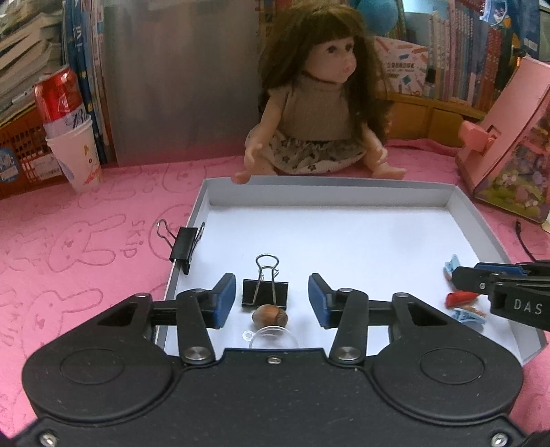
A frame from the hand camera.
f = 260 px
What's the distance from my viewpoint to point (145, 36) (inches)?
about 10.4 inches

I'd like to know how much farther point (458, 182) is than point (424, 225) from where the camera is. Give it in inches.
about 3.0 inches

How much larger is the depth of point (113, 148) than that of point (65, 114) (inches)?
about 4.3 inches

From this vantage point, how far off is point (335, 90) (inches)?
about 11.0 inches

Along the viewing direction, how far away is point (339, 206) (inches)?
about 10.7 inches

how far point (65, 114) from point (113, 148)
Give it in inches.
about 4.4 inches

